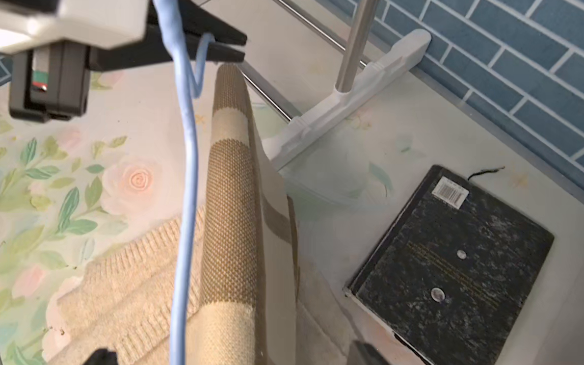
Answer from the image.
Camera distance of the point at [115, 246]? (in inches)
Around 17.1 inches

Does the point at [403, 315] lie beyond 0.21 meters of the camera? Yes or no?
Yes

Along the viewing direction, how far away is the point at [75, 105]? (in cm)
Around 13.7 centimeters

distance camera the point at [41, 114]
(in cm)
Around 13.6 centimeters

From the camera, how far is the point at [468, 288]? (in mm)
Around 451 millimeters

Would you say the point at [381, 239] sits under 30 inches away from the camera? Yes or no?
Yes

